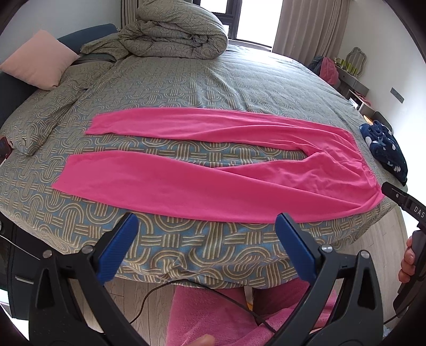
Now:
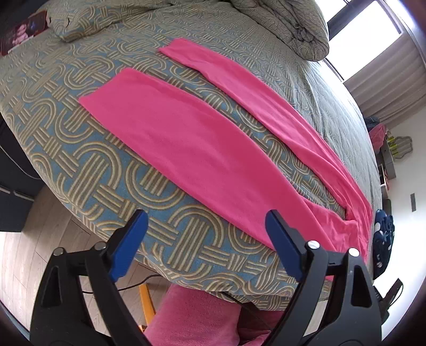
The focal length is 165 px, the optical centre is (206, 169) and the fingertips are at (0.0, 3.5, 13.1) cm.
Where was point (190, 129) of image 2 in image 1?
[112, 171]
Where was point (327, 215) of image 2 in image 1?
[269, 167]
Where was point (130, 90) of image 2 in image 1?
[76, 168]
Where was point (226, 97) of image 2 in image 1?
[134, 137]
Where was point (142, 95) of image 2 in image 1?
[82, 167]
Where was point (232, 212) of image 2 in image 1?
[153, 206]
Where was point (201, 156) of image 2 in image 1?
[122, 183]
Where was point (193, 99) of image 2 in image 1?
[111, 153]
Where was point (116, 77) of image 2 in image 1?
[66, 164]
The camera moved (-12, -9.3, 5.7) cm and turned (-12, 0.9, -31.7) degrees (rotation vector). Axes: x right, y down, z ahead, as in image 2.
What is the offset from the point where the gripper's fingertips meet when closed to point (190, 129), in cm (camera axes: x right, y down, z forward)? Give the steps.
Match in image 1: (112, 171)
Lens distortion: too large to triangulate
Estimated depth ≈ 19.4 cm
Right of the camera = (x − centre x) × depth ÷ focal length = (190 − 206) × 19.4 ÷ 165 = -1.9 cm
Down from the camera = (y − centre y) × depth ÷ focal length = (129 − 169) × 19.4 ÷ 165 = -4.7 cm
From the fingertips = (right, down, depth) − fingertips = (-1.9, -4.7, 19.4) − (0.0, 3.5, 13.1) = (-1.9, -8.2, 6.3) cm
Would closing now pinch that exact spot? no
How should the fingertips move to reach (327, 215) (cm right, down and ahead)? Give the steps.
Match in image 1: (269, 167)
Lens distortion: too large to triangulate
Estimated depth ≈ 24.6 cm
Right of the camera ≈ 23.5 cm
Down from the camera ≈ 9.1 cm
From the fingertips = (right, down, depth) − fingertips = (23.5, 9.1, 24.6) − (0.0, 3.5, 13.1) = (23.5, 5.6, 11.5) cm
Would closing now pinch that exact spot? no
